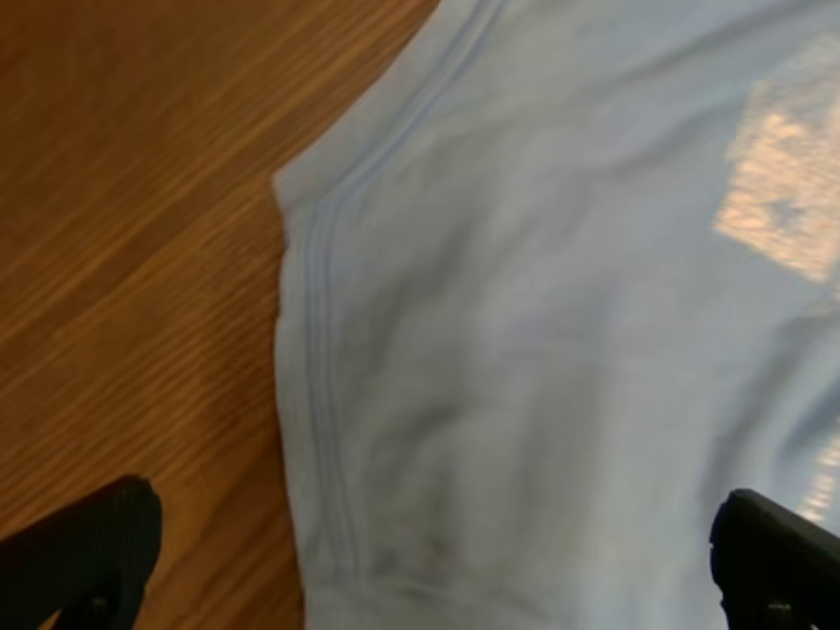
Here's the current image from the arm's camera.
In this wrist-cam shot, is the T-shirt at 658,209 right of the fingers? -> yes
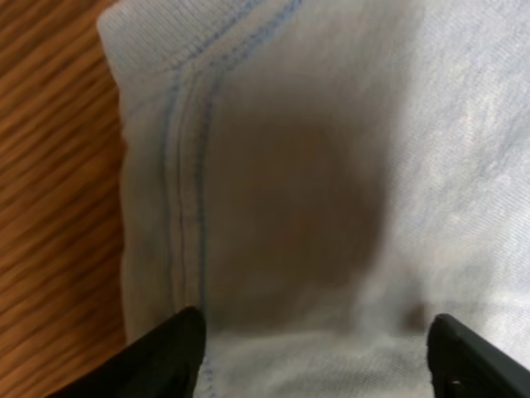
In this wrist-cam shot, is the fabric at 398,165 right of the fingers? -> yes
